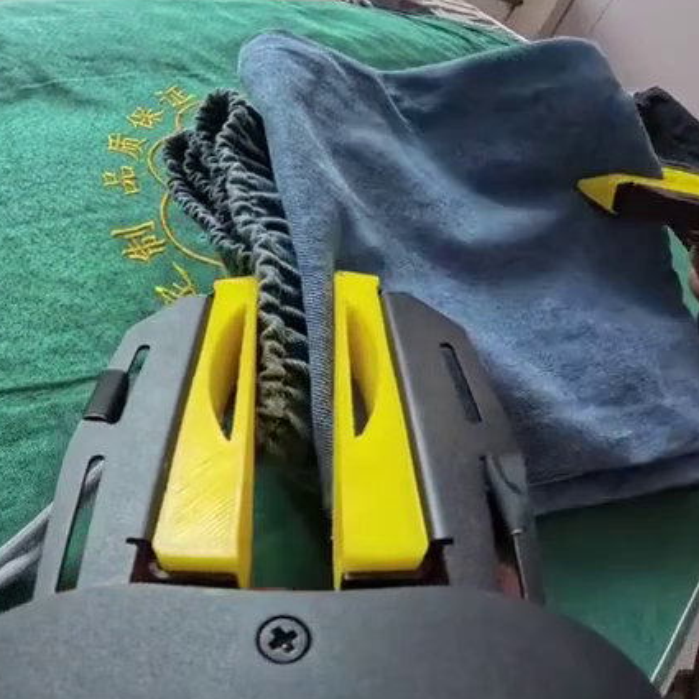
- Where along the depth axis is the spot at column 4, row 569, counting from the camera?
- About 14.7 cm from the camera.
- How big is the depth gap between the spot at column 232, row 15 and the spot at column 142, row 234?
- Depth difference is 19.0 cm.
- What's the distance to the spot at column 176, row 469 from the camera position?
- Around 7.5 cm.
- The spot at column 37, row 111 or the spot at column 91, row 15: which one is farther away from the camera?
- The more distant is the spot at column 91, row 15.
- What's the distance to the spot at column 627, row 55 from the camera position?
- I'd estimate 206.0 cm.
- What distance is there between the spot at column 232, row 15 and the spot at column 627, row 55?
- Around 268.7 cm.
